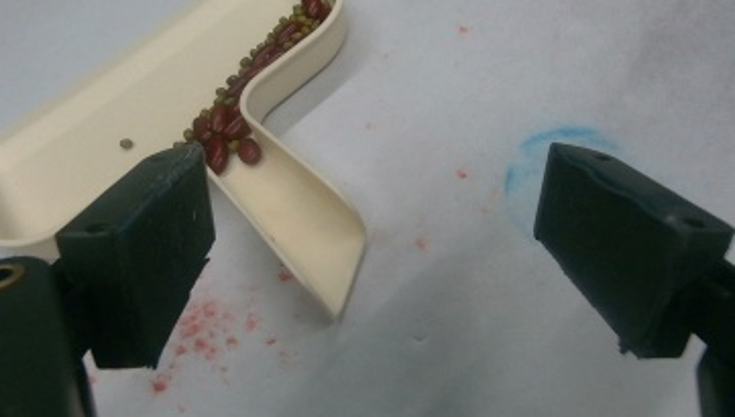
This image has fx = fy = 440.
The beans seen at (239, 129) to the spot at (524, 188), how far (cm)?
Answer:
10.9 cm.
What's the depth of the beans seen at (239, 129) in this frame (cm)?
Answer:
17.3 cm.
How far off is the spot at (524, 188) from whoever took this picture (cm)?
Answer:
14.5 cm.
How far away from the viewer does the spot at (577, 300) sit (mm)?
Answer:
127 mm.
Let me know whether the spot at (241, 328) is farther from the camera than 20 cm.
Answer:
No.
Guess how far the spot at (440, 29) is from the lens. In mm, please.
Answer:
187 mm.
